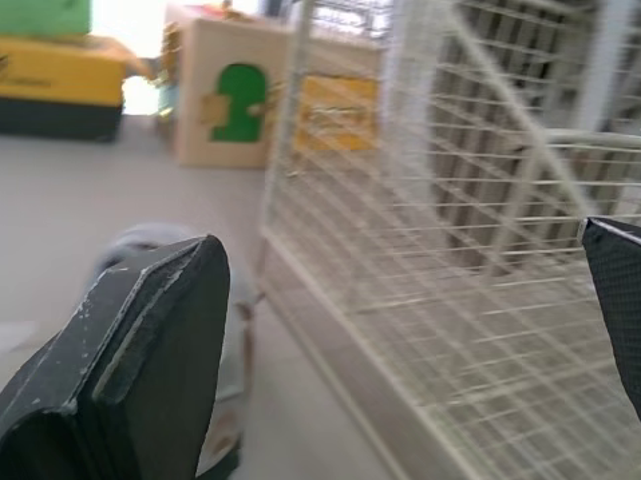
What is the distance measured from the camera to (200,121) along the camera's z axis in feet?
1.453

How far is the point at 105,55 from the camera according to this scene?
42.4 cm

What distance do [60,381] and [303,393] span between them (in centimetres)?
20.2

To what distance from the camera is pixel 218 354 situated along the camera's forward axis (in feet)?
0.295

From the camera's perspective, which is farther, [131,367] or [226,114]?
[226,114]

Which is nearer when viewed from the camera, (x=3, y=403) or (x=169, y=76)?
(x=3, y=403)

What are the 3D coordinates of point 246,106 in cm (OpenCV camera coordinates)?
(-6.2, -11.4, 44.7)

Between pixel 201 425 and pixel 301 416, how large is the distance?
166mm

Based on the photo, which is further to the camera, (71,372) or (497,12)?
(497,12)

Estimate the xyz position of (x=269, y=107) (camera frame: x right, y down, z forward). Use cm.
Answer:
(-4.3, -11.5, 45.3)

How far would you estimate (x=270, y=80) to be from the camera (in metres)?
0.440

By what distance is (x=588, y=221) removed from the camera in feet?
0.313

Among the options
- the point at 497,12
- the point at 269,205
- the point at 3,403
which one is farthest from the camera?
the point at 269,205

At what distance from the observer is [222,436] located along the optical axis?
19.5 cm

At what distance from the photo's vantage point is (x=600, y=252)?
90 millimetres

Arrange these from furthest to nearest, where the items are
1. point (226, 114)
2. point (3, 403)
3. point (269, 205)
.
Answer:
point (226, 114), point (269, 205), point (3, 403)

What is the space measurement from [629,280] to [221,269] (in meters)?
0.067

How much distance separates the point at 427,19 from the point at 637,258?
12.3 cm

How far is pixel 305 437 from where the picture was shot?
227 millimetres

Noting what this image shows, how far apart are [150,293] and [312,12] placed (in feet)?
0.629

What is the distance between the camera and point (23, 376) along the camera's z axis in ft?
0.202

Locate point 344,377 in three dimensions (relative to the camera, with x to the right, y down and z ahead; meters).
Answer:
(0.013, 0.068, 0.266)

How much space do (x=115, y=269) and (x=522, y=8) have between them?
0.682 ft
